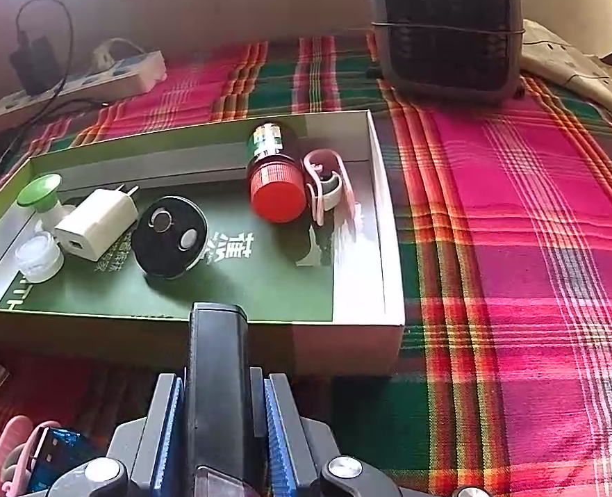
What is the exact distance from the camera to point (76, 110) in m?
0.411

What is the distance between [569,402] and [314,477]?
127 mm

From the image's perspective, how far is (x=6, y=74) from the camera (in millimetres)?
495

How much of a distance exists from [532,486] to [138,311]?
0.187m

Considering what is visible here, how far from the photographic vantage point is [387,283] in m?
0.184

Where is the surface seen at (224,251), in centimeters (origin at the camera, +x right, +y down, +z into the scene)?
(-4.1, 0.2, 21.5)

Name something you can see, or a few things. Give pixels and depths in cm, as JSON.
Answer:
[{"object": "dark heater", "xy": [447, 21], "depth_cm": 27.3}, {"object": "green cardboard tray", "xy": [151, 331], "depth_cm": 14.7}]

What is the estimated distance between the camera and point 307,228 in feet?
0.726

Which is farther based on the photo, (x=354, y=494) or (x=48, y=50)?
(x=48, y=50)

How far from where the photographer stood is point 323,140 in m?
0.251

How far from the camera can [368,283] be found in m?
0.193

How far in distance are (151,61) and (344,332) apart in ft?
1.348

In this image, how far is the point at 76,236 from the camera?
210 mm

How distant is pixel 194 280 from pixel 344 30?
15.48 inches

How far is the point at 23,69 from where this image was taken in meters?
0.399

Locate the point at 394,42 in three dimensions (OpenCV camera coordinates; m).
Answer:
(0.074, -0.157, 0.299)

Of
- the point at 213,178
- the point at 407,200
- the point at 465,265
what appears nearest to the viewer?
the point at 465,265

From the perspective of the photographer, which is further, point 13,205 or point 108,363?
point 13,205
